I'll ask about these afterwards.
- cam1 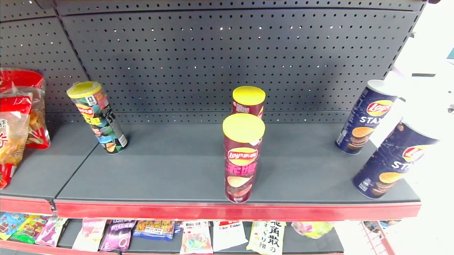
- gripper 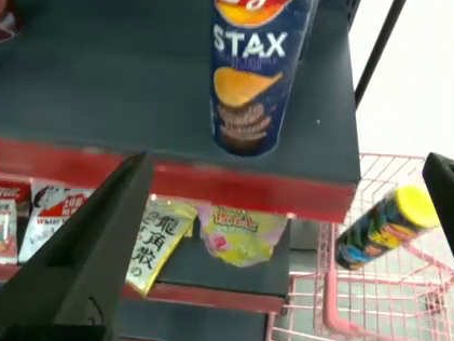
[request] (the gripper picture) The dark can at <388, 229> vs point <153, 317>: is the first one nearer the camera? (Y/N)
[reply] Y.
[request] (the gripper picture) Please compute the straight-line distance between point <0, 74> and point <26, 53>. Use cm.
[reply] 3.9cm.
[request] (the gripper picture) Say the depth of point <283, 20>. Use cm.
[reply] 20.3cm.
